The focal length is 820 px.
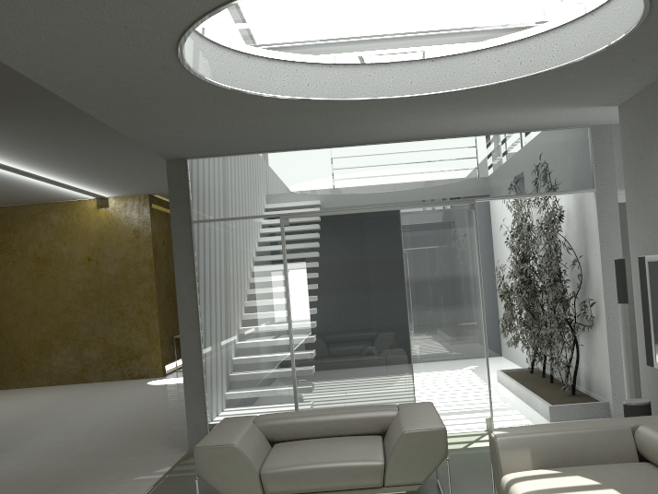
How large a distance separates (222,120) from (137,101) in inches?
34.3

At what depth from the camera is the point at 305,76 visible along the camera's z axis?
217 inches

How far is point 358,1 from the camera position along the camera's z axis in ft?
14.8

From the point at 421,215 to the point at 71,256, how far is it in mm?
9231

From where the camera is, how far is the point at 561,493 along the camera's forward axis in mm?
3605

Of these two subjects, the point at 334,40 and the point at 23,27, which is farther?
the point at 334,40

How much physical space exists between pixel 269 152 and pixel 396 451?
3.66m

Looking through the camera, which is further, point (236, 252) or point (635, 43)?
point (236, 252)

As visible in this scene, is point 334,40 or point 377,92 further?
point 377,92

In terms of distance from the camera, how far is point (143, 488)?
6239 mm

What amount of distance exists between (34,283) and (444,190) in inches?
386

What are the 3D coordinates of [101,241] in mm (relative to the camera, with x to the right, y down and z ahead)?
(-4073, -85, 14849)

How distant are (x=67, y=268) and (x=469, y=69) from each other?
11009 mm

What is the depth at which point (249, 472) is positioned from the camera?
15.4 ft

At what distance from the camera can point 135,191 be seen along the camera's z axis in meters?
14.3

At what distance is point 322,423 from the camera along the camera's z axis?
5428 mm

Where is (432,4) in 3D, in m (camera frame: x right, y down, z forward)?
(0.58, -1.36, 4.63)

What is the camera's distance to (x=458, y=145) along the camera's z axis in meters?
7.49

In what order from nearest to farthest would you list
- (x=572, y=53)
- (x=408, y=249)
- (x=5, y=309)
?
(x=572, y=53) < (x=408, y=249) < (x=5, y=309)

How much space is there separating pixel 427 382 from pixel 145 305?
850 centimetres

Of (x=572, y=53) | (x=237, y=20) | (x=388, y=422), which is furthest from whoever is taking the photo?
(x=388, y=422)

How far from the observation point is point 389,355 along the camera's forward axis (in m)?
7.39

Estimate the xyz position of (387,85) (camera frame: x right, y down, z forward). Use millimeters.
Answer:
(404, -1111, 5655)
